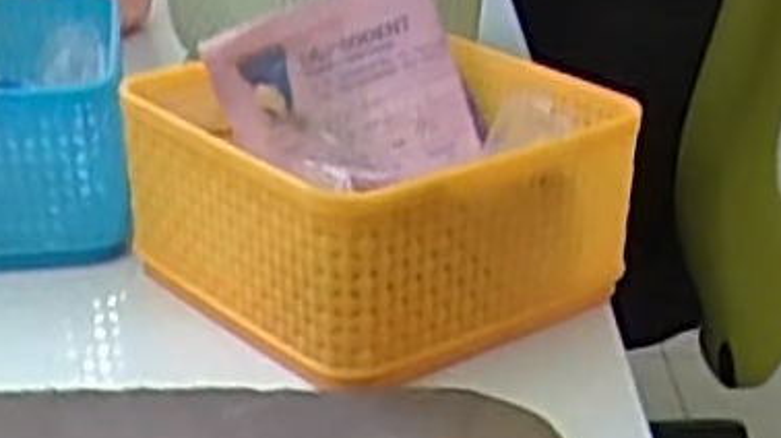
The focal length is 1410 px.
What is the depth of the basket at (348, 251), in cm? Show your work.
Edge pixels: (130, 217), (635, 169)
Real size ≈ 16.9 cm
Apparent size = √((635 - 130)² + (217 - 169)²) = 507 px
Depth = focal length · real size / apparent size = 1410 · 16.9 / 507 = 47.0 cm
